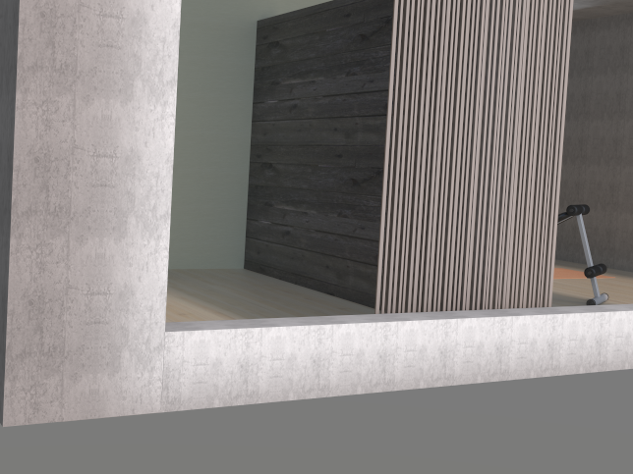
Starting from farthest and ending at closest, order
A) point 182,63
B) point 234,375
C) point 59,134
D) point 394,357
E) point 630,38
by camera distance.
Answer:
point 630,38 → point 182,63 → point 394,357 → point 234,375 → point 59,134

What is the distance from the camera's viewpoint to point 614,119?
948 centimetres

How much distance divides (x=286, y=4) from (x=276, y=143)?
4.45ft

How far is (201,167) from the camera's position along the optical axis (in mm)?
7314

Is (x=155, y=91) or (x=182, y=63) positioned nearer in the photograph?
(x=155, y=91)

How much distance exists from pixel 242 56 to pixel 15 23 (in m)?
4.50

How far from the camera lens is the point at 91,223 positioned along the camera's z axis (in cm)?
313

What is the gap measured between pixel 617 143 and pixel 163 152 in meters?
7.33

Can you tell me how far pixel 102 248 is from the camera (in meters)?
3.16

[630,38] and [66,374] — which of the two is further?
[630,38]

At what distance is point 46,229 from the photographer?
305cm

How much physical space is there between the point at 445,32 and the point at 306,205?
2745mm

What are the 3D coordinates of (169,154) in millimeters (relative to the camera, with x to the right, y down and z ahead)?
(-549, -308, 3247)

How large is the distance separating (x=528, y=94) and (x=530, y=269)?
2.94 ft

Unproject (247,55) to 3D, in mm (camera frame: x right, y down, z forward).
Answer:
(-593, -1557, 7420)

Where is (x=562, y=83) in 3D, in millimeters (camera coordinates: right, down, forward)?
(1269, -790, 4476)

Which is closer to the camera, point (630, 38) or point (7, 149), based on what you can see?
point (7, 149)

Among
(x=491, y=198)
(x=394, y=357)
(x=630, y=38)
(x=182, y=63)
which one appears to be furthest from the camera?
(x=630, y=38)

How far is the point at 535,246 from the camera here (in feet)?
14.8

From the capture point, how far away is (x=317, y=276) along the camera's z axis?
21.3 feet

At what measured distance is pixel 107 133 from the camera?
3124 mm

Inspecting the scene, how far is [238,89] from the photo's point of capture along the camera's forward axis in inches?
292

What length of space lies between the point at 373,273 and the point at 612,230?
183 inches
